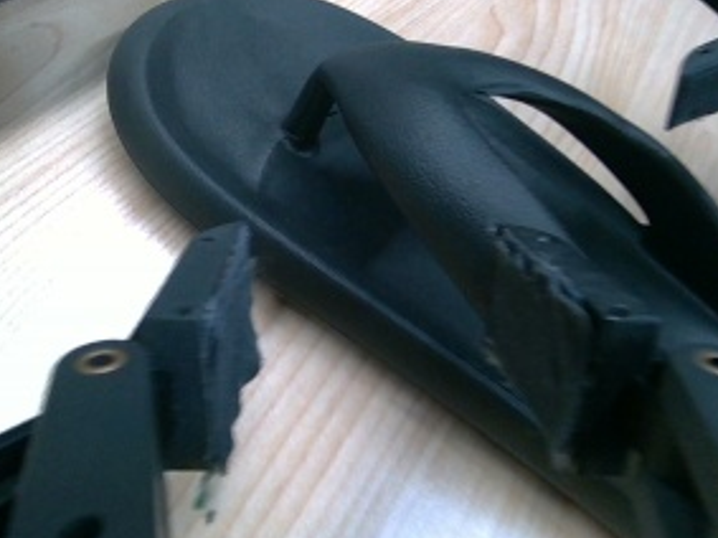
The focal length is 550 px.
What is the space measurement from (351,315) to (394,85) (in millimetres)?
59

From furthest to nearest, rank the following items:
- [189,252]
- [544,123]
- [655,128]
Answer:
[655,128] > [544,123] > [189,252]

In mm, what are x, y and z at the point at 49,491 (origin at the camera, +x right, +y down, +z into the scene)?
(-29, 21, 49)

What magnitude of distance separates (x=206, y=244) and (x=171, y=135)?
62 mm

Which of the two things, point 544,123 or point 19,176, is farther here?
point 544,123

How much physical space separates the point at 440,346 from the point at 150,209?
0.087 metres

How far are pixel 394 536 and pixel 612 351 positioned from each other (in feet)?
0.304

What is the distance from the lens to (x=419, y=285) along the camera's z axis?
0.482 ft

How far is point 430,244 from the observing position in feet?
0.353

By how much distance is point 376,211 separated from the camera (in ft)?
0.512

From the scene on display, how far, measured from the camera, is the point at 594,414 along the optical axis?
0.253 feet

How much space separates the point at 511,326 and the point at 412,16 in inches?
7.77

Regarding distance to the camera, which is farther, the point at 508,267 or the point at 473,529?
the point at 473,529

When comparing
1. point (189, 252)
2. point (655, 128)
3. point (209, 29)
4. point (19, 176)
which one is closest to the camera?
point (189, 252)

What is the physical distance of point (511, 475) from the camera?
0.537 feet

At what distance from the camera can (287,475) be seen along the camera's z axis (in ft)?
0.446

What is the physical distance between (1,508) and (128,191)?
0.107 m

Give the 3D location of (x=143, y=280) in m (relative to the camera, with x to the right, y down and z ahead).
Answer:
(-0.057, 0.003, 0.141)

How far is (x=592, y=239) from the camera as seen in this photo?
13.2 centimetres

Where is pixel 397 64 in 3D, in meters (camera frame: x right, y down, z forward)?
(0.008, -0.045, 0.122)

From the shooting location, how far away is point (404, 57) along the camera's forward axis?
12.4 centimetres

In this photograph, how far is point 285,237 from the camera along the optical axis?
0.137 m

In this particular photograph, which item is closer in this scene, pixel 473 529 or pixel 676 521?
pixel 676 521
